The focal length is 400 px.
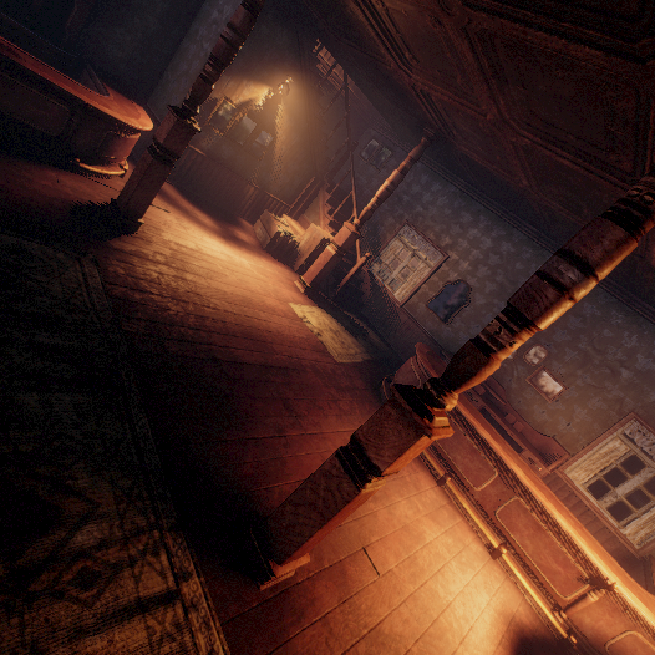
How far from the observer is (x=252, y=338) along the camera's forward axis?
5304mm

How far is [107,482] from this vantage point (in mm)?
2516

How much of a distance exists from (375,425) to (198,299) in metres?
3.41

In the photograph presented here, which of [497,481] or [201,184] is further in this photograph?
[201,184]

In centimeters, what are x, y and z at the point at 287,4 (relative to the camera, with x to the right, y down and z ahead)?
(-72, -569, 667)

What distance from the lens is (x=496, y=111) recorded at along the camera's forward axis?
14.7 feet

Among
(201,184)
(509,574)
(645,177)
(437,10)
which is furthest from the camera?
(201,184)

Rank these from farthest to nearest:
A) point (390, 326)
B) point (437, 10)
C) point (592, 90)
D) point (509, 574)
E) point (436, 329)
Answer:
point (390, 326)
point (436, 329)
point (509, 574)
point (437, 10)
point (592, 90)

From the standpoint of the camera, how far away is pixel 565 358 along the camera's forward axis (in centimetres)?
768

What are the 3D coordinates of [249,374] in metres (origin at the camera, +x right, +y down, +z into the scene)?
(-0.91, 0.53, 4.61)

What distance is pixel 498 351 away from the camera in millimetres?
2212

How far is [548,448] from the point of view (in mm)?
7553

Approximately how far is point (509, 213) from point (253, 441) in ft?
24.5

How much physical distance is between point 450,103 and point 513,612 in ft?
20.5

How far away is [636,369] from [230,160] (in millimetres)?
8612

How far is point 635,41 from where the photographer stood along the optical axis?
2.24 meters

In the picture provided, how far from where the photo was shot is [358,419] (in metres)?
5.63

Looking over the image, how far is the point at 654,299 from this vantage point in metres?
6.49

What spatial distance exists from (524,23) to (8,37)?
7.04 m

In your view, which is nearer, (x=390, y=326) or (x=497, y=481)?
(x=497, y=481)

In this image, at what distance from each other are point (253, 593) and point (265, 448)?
1.29 meters

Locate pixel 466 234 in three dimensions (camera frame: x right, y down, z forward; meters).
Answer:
(3.15, -2.14, 9.11)

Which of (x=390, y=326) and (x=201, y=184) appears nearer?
(x=201, y=184)
